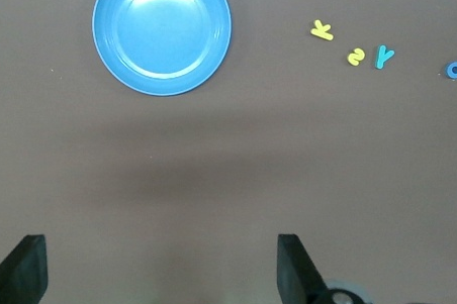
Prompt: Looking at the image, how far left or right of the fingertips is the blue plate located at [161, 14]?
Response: Left by 3.0 cm

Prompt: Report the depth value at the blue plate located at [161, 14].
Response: 57.0 cm

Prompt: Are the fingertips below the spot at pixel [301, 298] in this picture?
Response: No

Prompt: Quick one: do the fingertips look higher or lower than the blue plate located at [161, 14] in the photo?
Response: Lower

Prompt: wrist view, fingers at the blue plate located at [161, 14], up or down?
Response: Up

